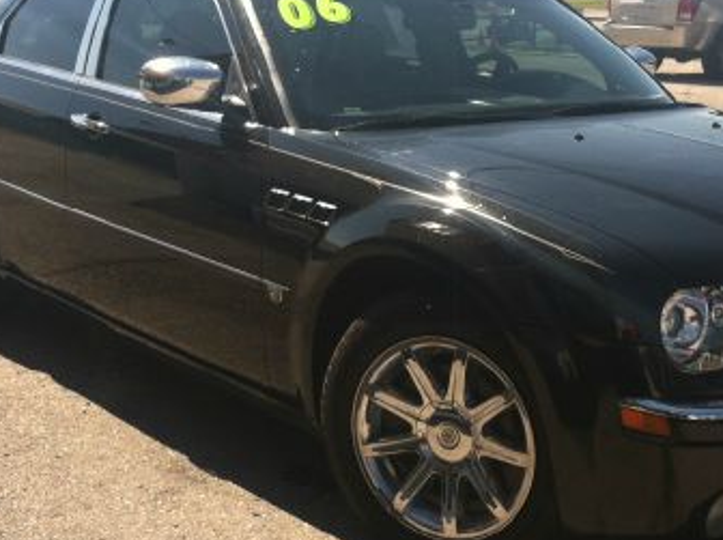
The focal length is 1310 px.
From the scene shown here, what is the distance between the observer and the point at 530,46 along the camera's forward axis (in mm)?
4589

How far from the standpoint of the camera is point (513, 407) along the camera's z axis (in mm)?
3159

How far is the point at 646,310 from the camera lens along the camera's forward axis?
2.89m

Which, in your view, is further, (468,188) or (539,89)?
(539,89)

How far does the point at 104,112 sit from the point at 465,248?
1.88 m

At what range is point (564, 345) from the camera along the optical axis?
295 cm

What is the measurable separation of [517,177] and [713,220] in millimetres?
514

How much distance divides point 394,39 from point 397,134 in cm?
57

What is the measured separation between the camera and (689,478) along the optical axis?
2849mm

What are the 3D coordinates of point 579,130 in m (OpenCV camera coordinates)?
(0.66, -0.42, 3.92)

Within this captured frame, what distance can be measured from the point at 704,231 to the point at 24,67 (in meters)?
3.09

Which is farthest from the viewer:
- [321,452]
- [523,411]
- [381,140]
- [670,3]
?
[670,3]

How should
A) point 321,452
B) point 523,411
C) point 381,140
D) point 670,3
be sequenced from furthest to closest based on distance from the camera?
point 670,3
point 321,452
point 381,140
point 523,411

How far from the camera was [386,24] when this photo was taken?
168 inches

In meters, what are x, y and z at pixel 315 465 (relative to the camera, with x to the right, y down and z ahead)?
(-0.15, 0.64, 4.29)

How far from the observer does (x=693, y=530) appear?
292 cm

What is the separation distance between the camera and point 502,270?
3078 mm

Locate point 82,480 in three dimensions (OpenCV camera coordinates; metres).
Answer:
(-0.86, 0.66, 4.14)

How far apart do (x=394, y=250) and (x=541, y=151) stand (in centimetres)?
56

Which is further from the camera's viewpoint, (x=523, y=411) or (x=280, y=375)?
(x=280, y=375)

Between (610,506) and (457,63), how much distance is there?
183cm

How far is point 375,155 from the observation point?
3.60 meters

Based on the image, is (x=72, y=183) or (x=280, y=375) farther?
(x=72, y=183)
